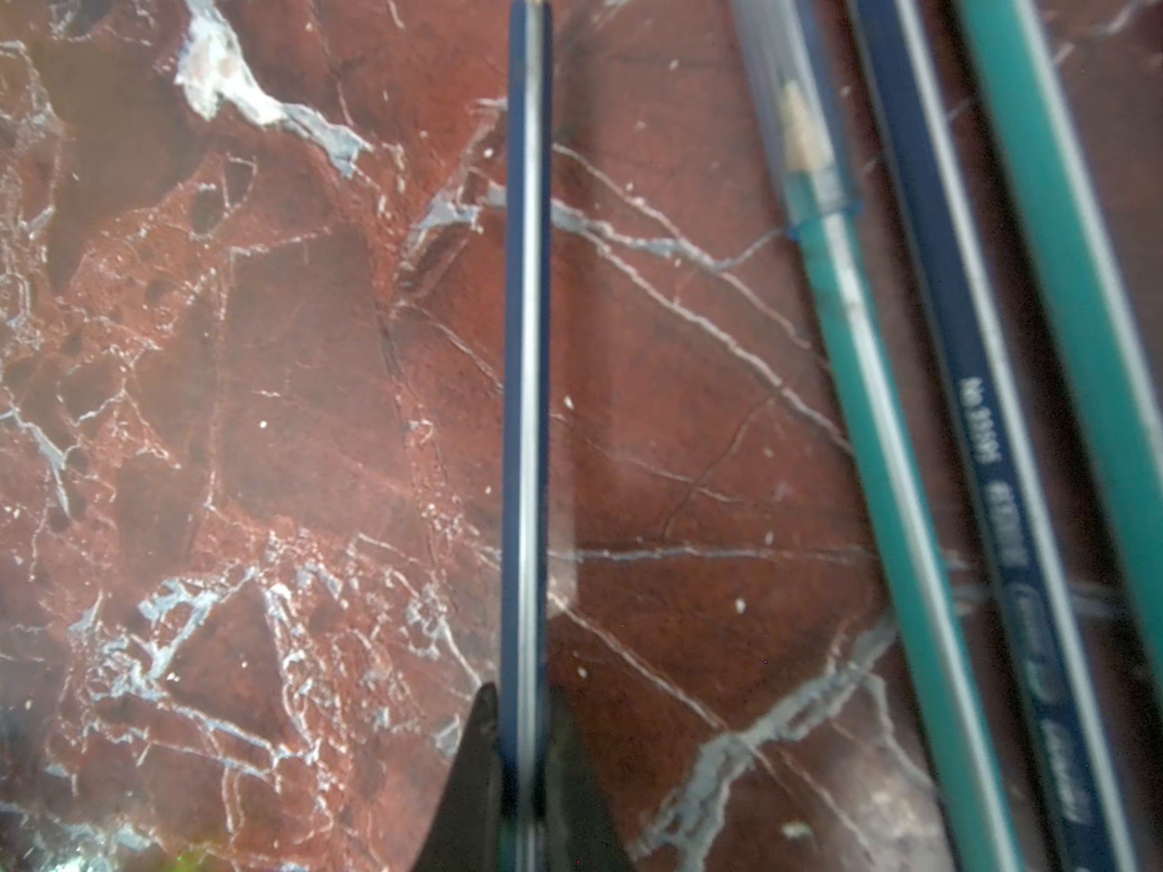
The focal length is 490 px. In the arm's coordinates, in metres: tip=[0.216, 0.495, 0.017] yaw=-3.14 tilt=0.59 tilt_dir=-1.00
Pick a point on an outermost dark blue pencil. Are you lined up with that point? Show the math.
Outermost dark blue pencil: pixel (1086, 822)
Where the gripper would land: (521, 709)
Error right in the image: about 0.082 m
Error up in the image: about 0.000 m
Image right, in the arm's axes = (cos(yaw), sin(yaw)) = (cos(-3.14), sin(-3.14)) = (-1.000, -0.002)
Image up, in the arm's axes = (-sin(yaw), cos(yaw)) = (0.002, -1.000)
Move = error right * image right + error up * image up = 0.082 * (-1.000, -0.002) + 0.000 * (0.002, -1.000) = (-0.082, 0.000) m
Goal = tip + move = (0.216, 0.495) + (-0.082, 0.000) = (0.134, 0.495) m
Length of the move = sqrt((-0.082)^2 + 0.000^2) = 0.082 m
Lined up (within 0.02 m)? 0.082 >= 0.02, so no
